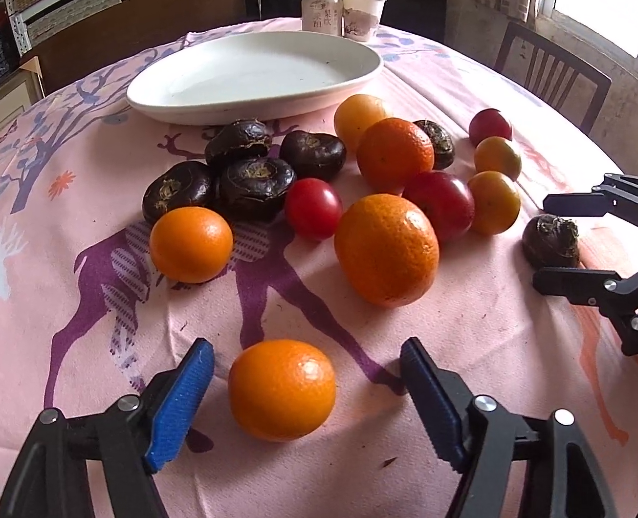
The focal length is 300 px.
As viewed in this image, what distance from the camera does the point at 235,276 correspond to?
5.54 inches

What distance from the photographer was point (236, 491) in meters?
0.084

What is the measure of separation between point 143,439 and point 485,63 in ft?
5.740

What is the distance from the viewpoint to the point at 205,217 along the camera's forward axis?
0.413 feet

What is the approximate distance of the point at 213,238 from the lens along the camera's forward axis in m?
0.125

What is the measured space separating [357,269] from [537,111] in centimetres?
37.5

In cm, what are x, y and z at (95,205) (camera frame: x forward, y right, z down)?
(16.7, -15.7, -3.9)

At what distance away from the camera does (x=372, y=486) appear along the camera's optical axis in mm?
86

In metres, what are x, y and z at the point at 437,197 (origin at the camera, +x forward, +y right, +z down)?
(0.134, 0.057, -0.029)

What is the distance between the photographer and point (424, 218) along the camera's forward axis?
0.112 meters

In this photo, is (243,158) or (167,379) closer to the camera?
(167,379)

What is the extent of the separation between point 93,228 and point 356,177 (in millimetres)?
176

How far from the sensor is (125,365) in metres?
0.110

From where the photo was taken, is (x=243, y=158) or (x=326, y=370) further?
(x=243, y=158)

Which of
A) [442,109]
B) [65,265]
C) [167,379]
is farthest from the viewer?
[442,109]

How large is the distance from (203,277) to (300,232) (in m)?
0.051

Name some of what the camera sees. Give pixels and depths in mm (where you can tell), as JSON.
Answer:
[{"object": "small orange", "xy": [282, 389], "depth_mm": 81}, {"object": "dark wooden chair", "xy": [549, 77]}, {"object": "pink tablecloth", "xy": [65, 336], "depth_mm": 113}]

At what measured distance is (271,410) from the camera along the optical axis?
79 mm
